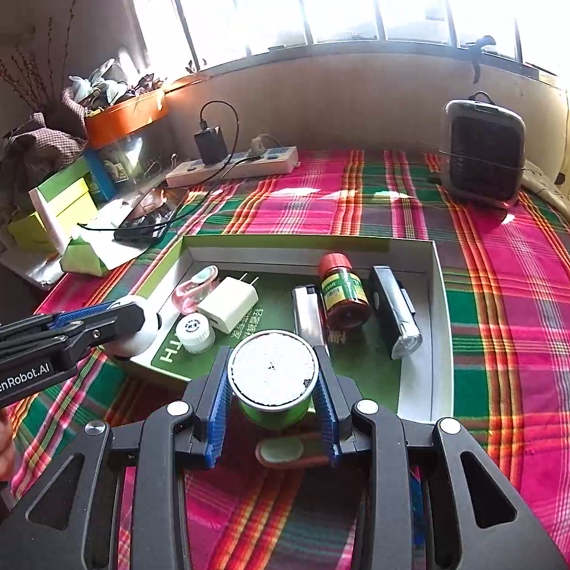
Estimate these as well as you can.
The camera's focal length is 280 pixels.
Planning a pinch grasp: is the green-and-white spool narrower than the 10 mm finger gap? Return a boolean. false
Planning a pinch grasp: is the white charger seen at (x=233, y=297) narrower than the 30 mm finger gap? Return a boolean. false
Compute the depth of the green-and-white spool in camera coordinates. 99 mm
